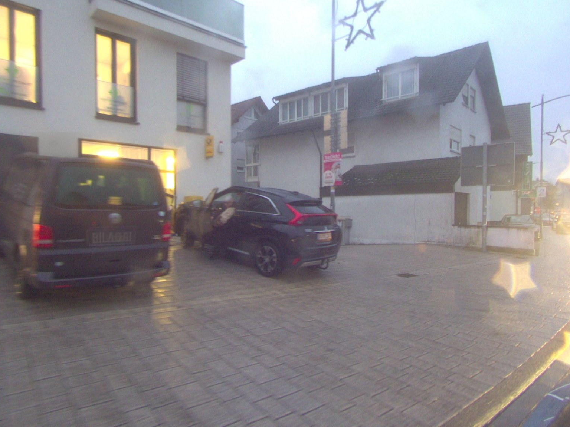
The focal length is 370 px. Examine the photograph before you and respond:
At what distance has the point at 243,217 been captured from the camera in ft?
25.3

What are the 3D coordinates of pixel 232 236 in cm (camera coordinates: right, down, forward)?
(-113, 47, 787)

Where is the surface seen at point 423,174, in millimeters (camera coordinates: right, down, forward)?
(6170, -1681, 16935)

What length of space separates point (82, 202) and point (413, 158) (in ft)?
58.9

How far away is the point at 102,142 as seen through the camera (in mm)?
10465

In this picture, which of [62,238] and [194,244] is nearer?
[62,238]

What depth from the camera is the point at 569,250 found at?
52.4ft

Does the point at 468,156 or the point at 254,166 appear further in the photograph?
the point at 254,166

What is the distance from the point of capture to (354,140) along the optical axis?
2199 centimetres

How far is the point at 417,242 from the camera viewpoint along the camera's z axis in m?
16.3

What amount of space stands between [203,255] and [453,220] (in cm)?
1136

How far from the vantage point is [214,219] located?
7975mm

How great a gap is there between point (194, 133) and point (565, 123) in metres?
22.7

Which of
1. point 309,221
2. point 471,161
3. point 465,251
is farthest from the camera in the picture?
point 471,161

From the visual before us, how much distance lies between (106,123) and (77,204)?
670cm

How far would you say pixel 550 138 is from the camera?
2340cm

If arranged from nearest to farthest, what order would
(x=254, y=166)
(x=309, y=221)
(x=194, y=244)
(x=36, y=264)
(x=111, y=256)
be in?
(x=36, y=264) → (x=111, y=256) → (x=309, y=221) → (x=194, y=244) → (x=254, y=166)

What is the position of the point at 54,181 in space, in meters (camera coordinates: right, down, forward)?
(-2.76, -0.37, 4.25)

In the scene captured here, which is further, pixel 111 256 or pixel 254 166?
pixel 254 166

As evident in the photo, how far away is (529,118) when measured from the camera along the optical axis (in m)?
34.4

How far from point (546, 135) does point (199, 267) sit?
24.7 metres

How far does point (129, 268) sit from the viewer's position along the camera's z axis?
4826 millimetres

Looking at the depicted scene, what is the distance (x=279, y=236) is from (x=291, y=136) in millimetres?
18952
